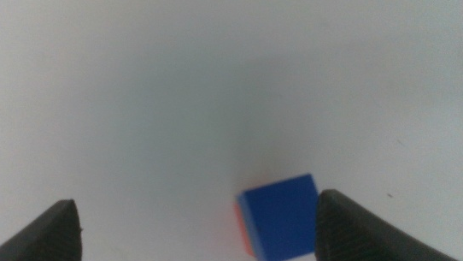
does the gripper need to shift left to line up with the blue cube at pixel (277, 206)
No

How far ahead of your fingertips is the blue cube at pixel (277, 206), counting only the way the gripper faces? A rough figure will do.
Roughly 16 cm ahead of the tips.

